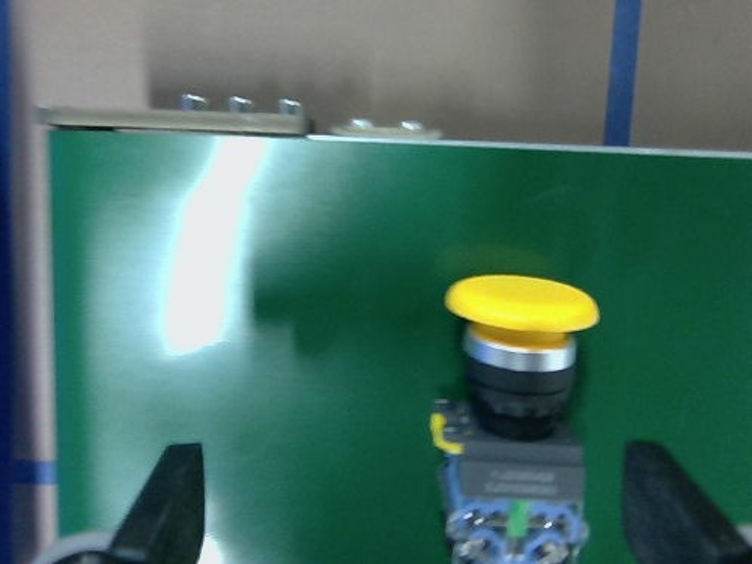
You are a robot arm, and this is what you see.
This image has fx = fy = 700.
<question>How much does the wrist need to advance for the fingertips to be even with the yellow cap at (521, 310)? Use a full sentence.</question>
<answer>For the fingertips to be even with the yellow cap at (521, 310), the arm must advance 5.7cm.</answer>
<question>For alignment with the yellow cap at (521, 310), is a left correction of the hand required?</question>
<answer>No.</answer>
